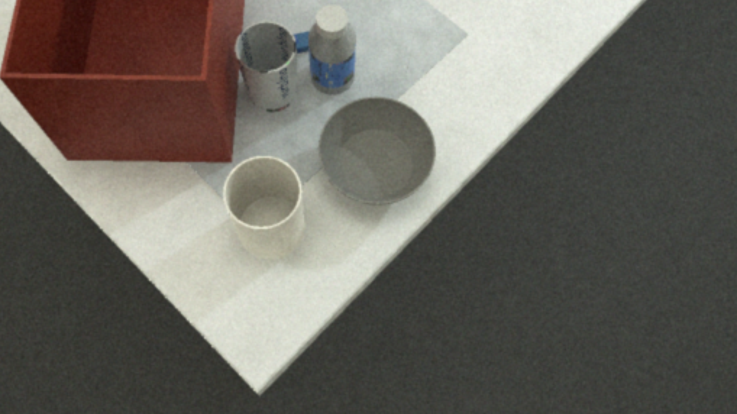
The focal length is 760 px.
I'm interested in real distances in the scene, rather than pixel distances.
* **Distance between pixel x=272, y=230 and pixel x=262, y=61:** 8.6 inches
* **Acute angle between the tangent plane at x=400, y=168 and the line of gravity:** 90°
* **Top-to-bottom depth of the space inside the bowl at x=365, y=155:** 1.4 inches
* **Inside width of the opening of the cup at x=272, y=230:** 2.5 inches
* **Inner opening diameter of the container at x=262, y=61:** 2.1 inches
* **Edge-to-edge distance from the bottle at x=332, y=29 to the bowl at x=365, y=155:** 1.3 inches
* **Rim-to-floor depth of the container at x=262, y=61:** 3.2 inches
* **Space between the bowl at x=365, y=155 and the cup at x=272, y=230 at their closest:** 1.3 inches
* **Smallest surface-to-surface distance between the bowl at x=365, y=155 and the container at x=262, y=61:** 2.0 inches
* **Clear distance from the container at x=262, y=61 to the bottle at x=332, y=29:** 0.5 inches
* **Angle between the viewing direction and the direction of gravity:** 20°
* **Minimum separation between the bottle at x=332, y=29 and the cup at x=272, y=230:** 4.8 inches
